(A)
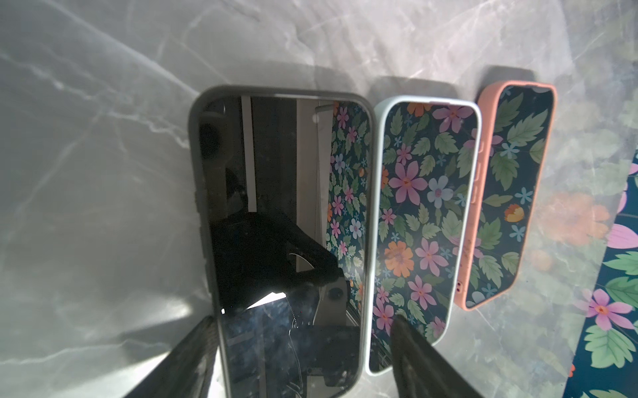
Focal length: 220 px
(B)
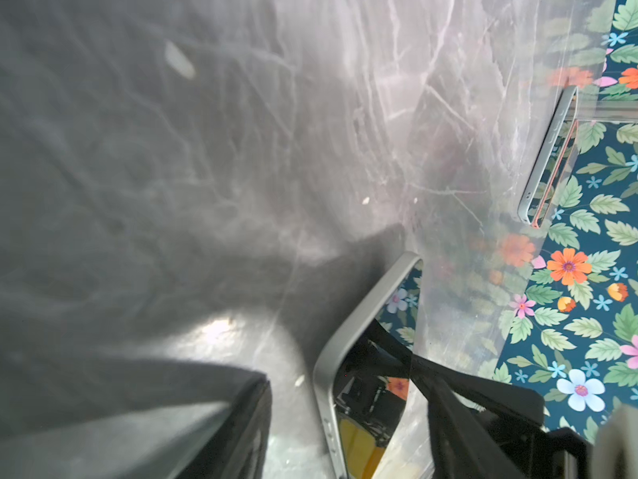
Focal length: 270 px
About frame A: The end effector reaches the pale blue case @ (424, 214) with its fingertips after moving 7 cm right, 2 cm up and 5 cm forward.
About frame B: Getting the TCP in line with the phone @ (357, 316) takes 0 cm right and 2 cm up.
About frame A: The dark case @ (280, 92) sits 9 cm from the camera.
